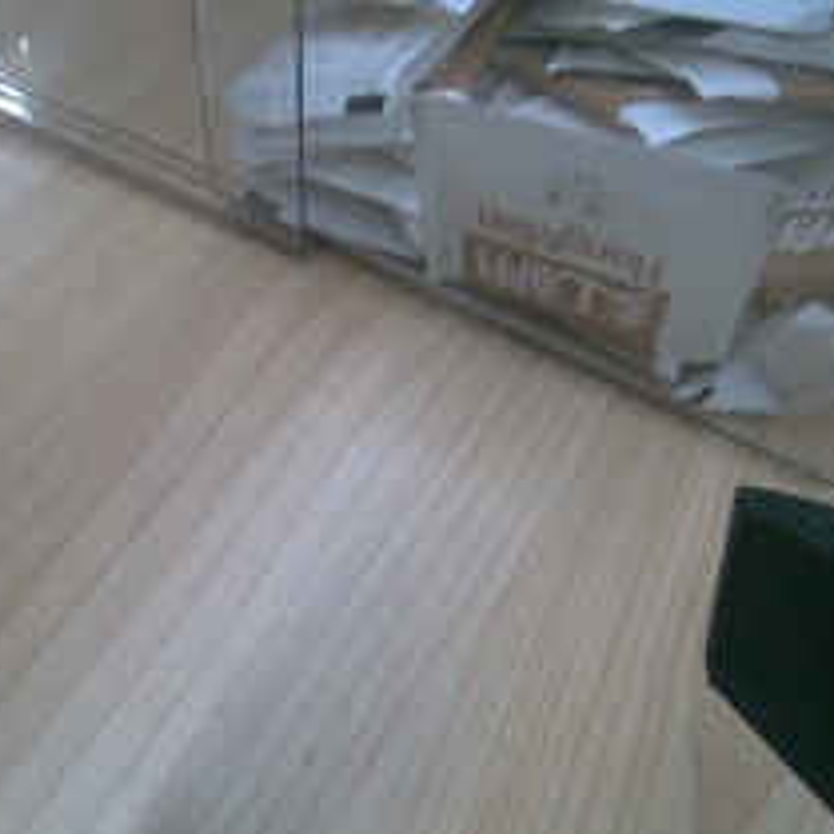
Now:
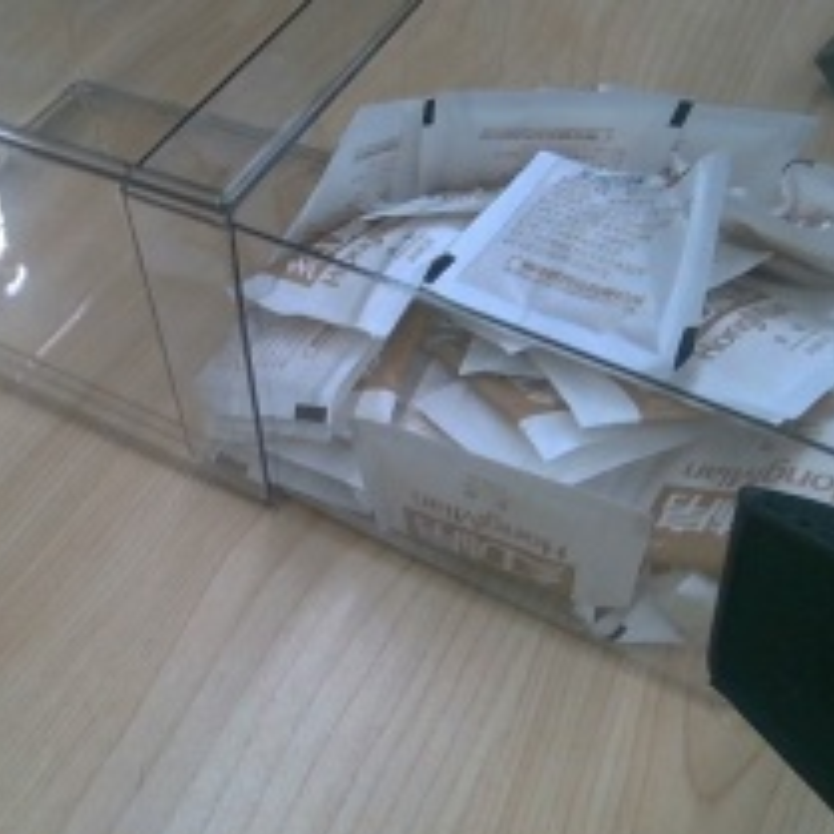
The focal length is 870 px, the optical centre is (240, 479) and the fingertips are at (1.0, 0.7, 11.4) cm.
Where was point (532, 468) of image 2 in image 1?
[637, 148]
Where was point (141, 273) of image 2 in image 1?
out of view
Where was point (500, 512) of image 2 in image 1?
[586, 221]
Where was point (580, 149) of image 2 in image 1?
out of view
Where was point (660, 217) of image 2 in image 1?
out of view
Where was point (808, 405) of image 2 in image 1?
out of view
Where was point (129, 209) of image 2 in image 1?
out of view
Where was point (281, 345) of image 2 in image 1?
[334, 41]
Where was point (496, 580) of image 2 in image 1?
[565, 335]
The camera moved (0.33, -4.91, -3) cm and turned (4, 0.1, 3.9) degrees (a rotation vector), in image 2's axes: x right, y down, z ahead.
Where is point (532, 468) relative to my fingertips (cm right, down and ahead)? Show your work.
Same point in image 1: (637, 148)
Lens distortion: small
Corrected for the turn = (637, 148) rotated by (-4, -0.1, -3.9) degrees = (605, 191)
Parallax in y = 191 - 468 = -277 px
Pixels from centre = 191 - 479 = -288 px
Depth = (focal length · move down - pixels from centre · move ahead) / parallax = (870 · (-4.91) - (-288) · (-3)) / (-277) = (-4271.7 - 864) / (-277) = -5135.7 / (-277) = 18.5 cm
Right of the camera = (x - centre x) · depth / focal length = (532 - 240) · 18.5 / 870 = 6.2 cm
Down from the camera = (y - centre y) · depth / focal length = (468 - 479) · 18.5 / 870 = -0.2 cm
Offset = (right, down, depth) - fingertips = (6.2, -0.2, 18.5) - (1.0, 0.7, 11.4) = (5.2, -0.9, 7.1) cm
Between the fingers? no
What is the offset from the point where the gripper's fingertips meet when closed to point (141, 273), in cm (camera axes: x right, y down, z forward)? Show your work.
Same point in image 1: out of view, so can't triangulate
Depth by eye ≈ 19.8 cm
Right of the camera = (x - centre x) · depth / focal length = (141 - 240) · 19.8 / 870 = -2.3 cm
Down from the camera = (y - centre y) · depth / focal length = (273 - 479) · 19.8 / 870 = -4.7 cm
Offset = (right, down, depth) - fingertips = (-2.3, -4.7, 19.8) - (1.0, 0.7, 11.4) = (-3.3, -5.4, 8.4) cm
Between the fingers? no
